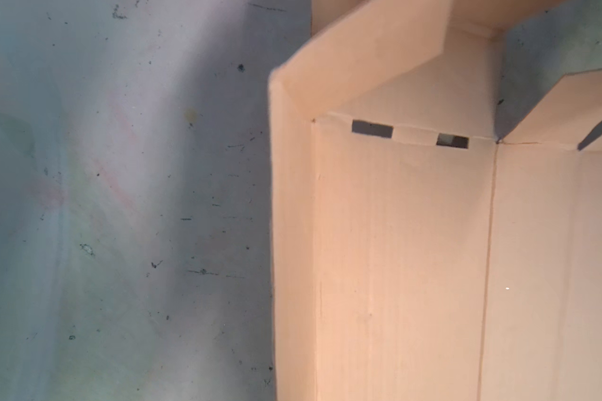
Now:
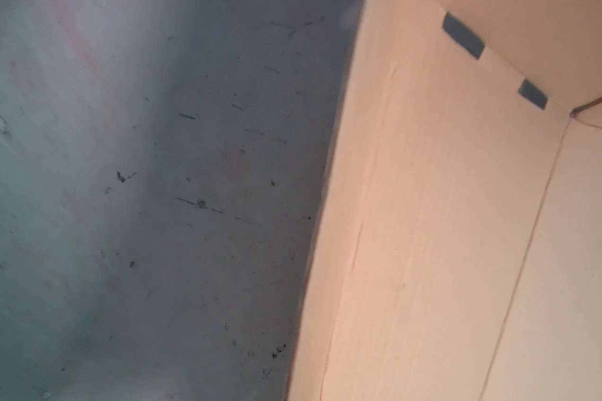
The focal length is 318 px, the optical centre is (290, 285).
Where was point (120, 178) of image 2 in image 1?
[153, 266]
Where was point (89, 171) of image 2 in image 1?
[136, 265]
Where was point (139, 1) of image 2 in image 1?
[149, 160]
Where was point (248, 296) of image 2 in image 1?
[244, 327]
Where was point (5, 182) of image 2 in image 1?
[95, 281]
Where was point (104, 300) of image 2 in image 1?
[155, 343]
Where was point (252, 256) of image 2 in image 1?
[242, 300]
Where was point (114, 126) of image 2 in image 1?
[146, 236]
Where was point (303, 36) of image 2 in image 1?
[250, 147]
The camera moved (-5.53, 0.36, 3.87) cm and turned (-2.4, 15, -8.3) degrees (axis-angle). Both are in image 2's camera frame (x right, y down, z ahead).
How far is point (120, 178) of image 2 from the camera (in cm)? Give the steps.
Match in image 1: (153, 266)
Lens distortion: small, but non-square pixels can throw off triangulation
Depth by eye ≈ 10.7 cm
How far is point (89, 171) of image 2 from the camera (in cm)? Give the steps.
Match in image 1: (136, 265)
Lens distortion: small
Corrected for the turn = (136, 265) rotated by (2.4, -15, 8.3) degrees = (21, 213)
Disparity in x = 21 - 89 = -68 px
Pixels from centre = 21 - 290 = -269 px
Depth = (focal length × move right - pixels from centre × move ahead) / disparity = (318 × (-5.53) - (-269) × 3.87) / (-68) = (-1758.54 - (-1041.03)) / (-68) = -717.51 / (-68) = 10.6 cm
